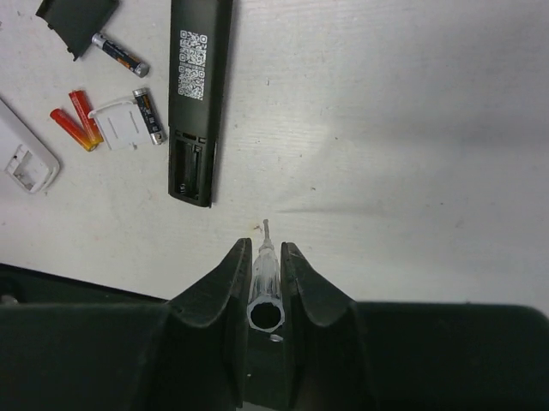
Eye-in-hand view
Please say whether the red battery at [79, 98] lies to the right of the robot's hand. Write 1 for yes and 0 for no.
0
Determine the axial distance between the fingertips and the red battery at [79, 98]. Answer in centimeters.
Something like 15.4 centimeters.
